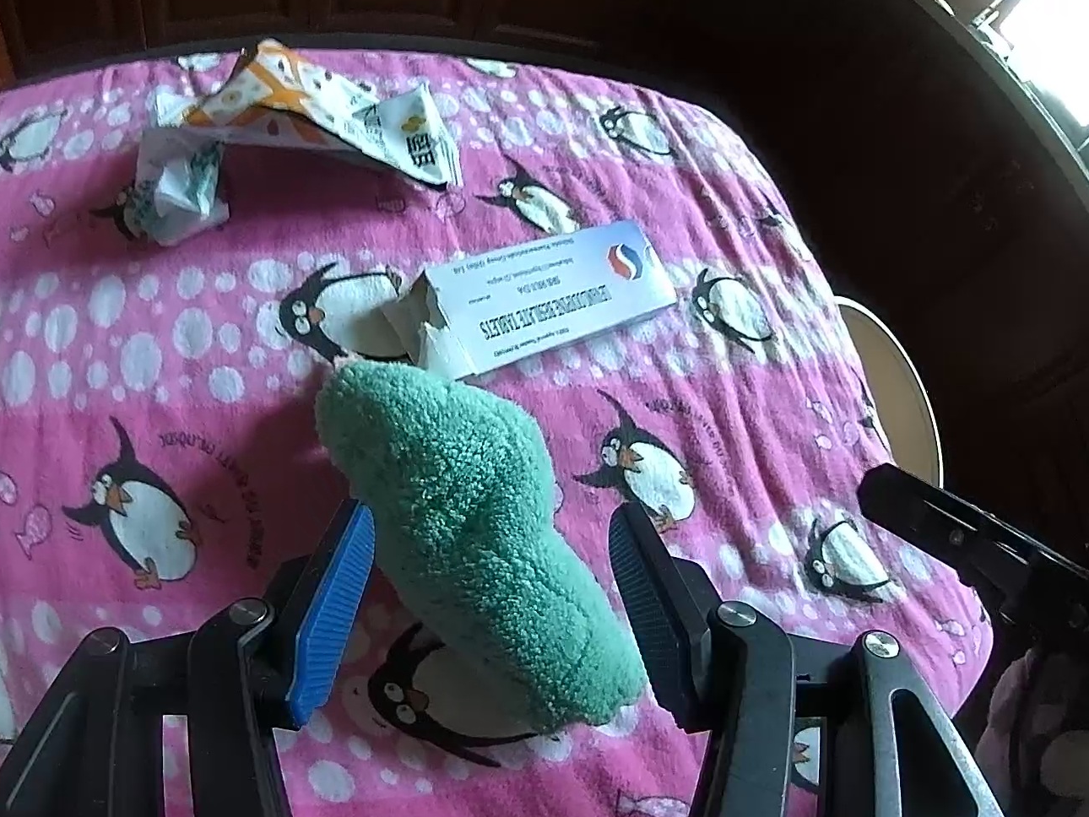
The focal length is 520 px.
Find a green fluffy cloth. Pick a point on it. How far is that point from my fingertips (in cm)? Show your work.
Where the fingertips would meet: pixel (489, 527), depth ≈ 13.1 cm
Green fluffy cloth: pixel (473, 531), depth ≈ 13.4 cm
Forward = object depth − fingertip depth = 13.4 − 13.1 = 0.3 cm
Right of the fingertips ≈ -0.4 cm
Down from the fingertips ≈ 0.2 cm
Straight-line distance = √(forward² + right² + down²) = √(0.3² + (-0.4)² + 0.2²) = 0.5 cm
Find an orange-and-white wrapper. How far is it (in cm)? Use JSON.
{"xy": [312, 113], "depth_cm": 17.0}
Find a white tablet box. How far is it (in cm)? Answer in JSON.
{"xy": [549, 299], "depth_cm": 20.0}
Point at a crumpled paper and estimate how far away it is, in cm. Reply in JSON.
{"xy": [181, 189], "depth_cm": 16.7}
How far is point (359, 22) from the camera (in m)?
0.955
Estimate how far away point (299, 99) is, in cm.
16.9
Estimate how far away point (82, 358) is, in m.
0.158
